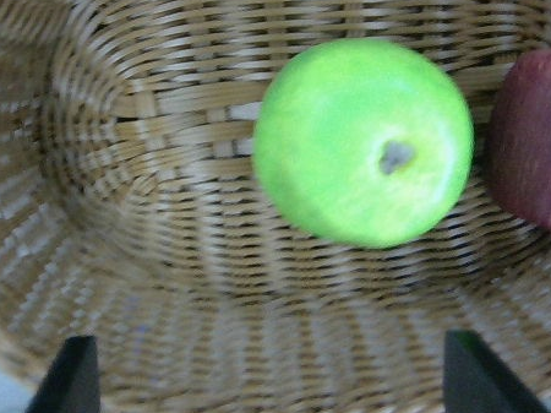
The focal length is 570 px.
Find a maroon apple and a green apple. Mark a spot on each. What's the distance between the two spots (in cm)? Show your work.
Maroon apple: at (550, 135), depth ≈ 20.1 cm
Green apple: at (363, 143), depth ≈ 18.7 cm
Difference in the image plane ≈ 7.0 cm
Depth difference = 20.1 - 18.7 = 1.4 cm
Distance = sqrt(difference in the image plane^2 + depth difference^2) = sqrt(7.0^2 + 1.4^2) = 7.1 cm
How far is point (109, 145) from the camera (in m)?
0.265
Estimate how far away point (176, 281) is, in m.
0.279
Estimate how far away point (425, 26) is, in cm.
24.9
